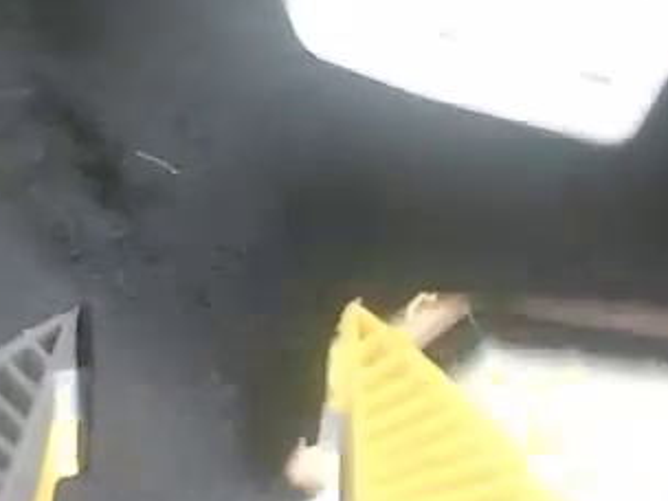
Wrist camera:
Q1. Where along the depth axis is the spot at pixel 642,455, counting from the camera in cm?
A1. 19.5 centimetres

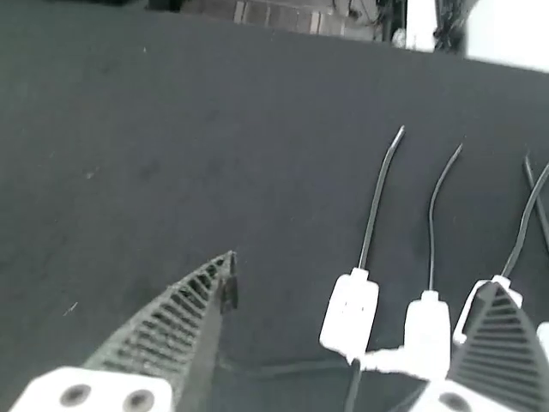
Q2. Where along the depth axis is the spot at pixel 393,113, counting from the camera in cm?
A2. 31.5 centimetres

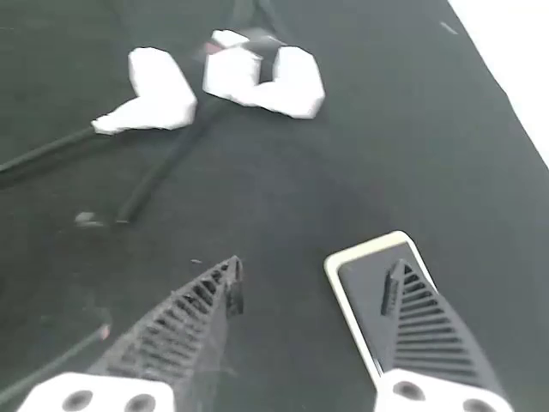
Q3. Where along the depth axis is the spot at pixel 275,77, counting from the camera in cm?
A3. 30.7 centimetres

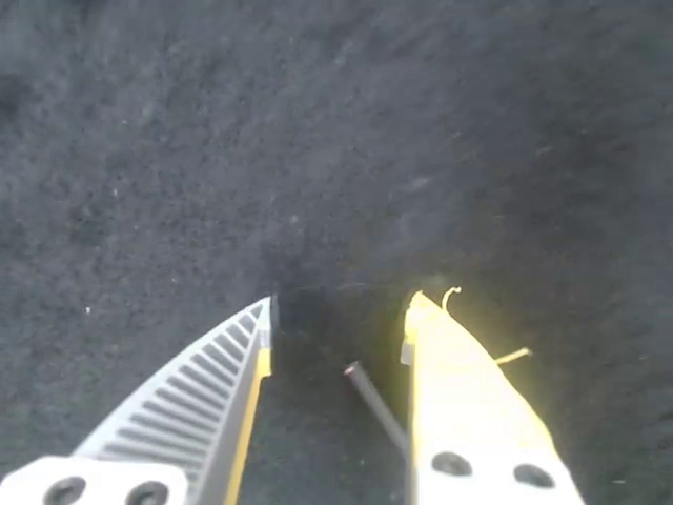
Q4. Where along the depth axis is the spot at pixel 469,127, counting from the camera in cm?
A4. 11.4 centimetres

